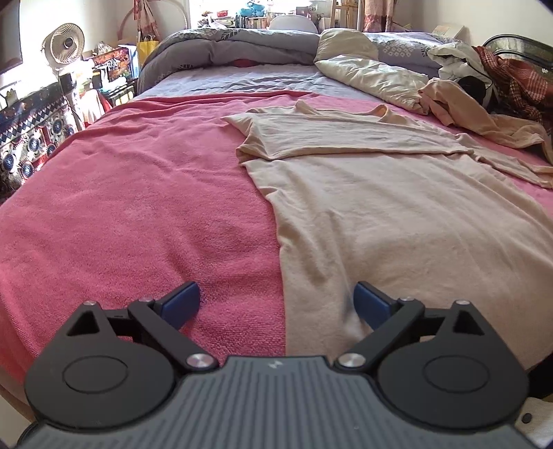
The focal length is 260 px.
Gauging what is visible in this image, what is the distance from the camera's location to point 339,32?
835 mm

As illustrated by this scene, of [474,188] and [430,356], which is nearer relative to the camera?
[430,356]

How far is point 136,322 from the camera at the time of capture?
76mm

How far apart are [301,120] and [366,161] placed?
13.9cm

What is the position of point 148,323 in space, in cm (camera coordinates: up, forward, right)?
(-3.3, 7.4, -4.3)

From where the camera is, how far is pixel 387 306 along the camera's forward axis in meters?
0.098

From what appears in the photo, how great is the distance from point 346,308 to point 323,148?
201 mm

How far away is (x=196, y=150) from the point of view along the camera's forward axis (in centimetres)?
29.9

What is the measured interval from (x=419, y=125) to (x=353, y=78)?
326 mm

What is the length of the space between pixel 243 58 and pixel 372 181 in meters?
0.921

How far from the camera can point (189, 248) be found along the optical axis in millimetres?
174

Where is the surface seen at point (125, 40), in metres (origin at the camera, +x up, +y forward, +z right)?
(1.741, 1.639, -1.438)

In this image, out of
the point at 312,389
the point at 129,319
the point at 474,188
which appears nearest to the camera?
the point at 312,389

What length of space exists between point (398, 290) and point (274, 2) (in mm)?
3234

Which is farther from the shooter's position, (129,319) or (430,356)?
(129,319)

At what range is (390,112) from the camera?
0.411 m

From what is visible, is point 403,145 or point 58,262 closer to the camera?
point 58,262

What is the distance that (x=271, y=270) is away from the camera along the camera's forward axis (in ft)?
0.524

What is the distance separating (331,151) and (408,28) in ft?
7.959

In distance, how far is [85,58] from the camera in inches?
48.37

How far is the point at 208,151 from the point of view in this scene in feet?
0.968

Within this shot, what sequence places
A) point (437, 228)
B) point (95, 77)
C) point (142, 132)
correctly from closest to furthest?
point (437, 228) < point (142, 132) < point (95, 77)

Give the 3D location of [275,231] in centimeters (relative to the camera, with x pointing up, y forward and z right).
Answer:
(-0.5, 18.5, -0.2)
